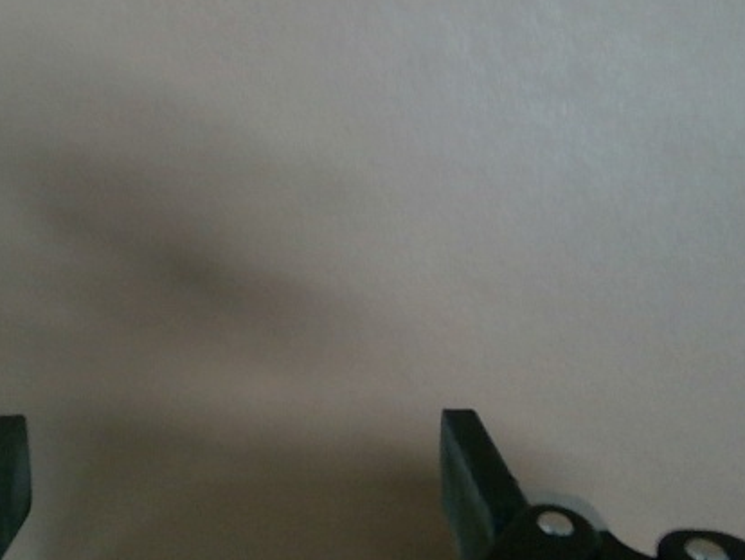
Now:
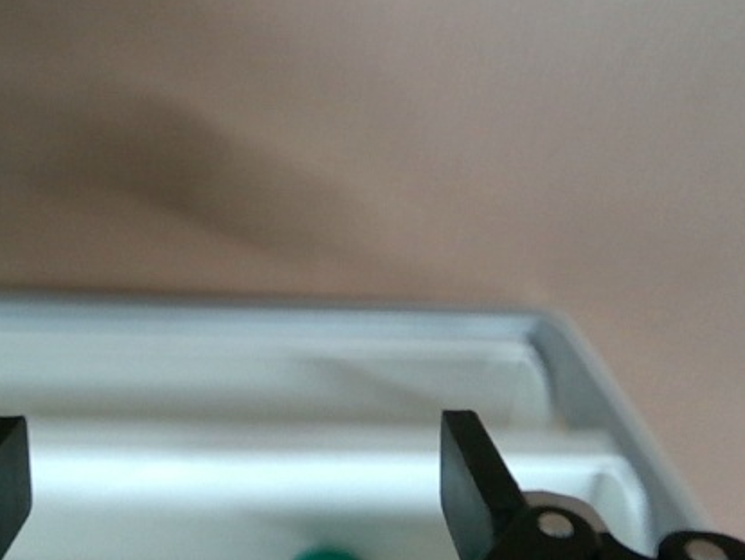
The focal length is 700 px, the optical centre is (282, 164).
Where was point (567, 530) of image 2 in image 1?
on the gripper
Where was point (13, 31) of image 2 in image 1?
[184, 375]
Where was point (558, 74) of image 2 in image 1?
[638, 398]
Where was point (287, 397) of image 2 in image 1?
out of view
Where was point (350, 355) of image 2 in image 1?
out of view
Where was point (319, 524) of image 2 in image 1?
out of view
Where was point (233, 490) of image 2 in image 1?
out of view
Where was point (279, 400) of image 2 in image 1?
out of view
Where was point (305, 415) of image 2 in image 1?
out of view
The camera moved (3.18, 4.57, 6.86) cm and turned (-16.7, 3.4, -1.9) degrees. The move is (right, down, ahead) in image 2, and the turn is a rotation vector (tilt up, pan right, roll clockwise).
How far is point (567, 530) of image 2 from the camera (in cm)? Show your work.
Same point in image 1: it moves with the camera, so can't triangulate
Depth by eye ≈ 10.1 cm
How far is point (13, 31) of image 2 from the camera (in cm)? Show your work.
Same point in image 1: (184, 375)
Lens distortion: small
With the camera's turn undone = (184, 375) rotated by (16.7, -3.4, 1.9) degrees = (143, 162)
Parallax in y = 162 - 31 = 131 px
Pixels from centre = 162 - 164 = -2 px
Depth = (focal length · move down - pixels from centre · move ahead) / parallax = (700 · 4.57 - (-2) · 6.86) / 131 = (3199 - (-13.72)) / 131 = 3212.72 / 131 = 24.5 cm
